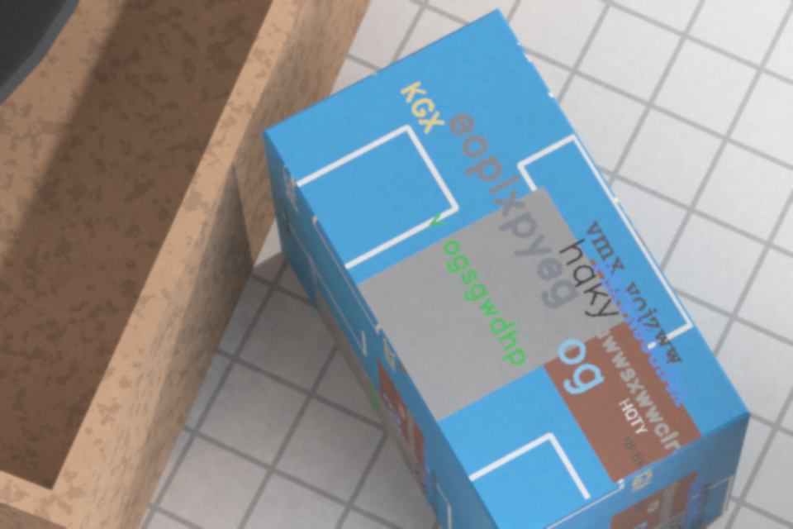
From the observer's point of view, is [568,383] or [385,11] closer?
[568,383]

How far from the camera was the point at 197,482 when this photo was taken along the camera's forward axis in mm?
839

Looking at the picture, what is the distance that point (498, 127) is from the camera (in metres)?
0.781

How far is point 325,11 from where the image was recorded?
830 millimetres

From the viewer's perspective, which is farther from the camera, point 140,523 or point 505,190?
point 140,523

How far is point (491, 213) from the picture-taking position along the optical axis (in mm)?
774

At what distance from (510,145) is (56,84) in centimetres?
14.8

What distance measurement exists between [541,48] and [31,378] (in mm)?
156

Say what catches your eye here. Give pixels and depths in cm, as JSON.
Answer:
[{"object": "box", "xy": [500, 298], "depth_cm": 76.7}]

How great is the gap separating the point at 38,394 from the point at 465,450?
13.7 centimetres

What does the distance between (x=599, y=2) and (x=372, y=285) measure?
0.475 feet

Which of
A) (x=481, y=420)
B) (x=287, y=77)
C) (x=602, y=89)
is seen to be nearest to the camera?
(x=481, y=420)

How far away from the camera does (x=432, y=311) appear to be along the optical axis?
76.7cm

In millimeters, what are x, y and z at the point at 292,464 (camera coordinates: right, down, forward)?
(-26, 49, 840)

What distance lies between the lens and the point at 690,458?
0.765 metres

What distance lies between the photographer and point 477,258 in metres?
0.771

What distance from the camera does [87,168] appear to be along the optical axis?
86.5cm

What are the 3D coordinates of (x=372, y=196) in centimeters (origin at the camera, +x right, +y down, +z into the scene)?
(-0.5, -1.6, 77.6)
